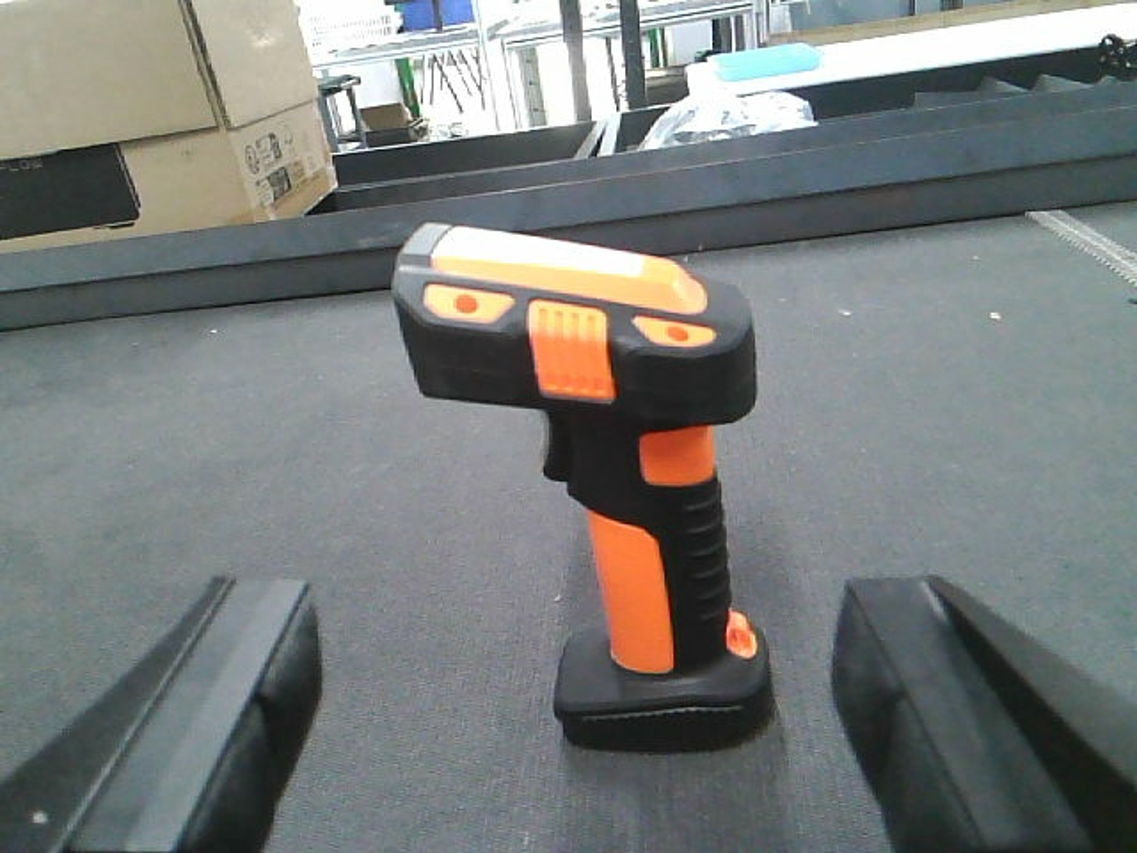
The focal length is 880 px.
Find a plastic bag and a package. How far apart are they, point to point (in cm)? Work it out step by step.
Plastic bag: at (707, 116), depth ~ 153.3 cm
Package: at (164, 114), depth ~ 84.0 cm
Offset in the image plane ~ 66.7 cm
Depth offset = 153.3 - 84.0 = 69.3 cm
Distance = sqrt(offset in the image plane**2 + depth offset**2) = sqrt(66.7**2 + 69.3**2) = 96.2 cm
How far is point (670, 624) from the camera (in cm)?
30.3
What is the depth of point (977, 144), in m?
0.753
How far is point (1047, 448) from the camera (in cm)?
45.5
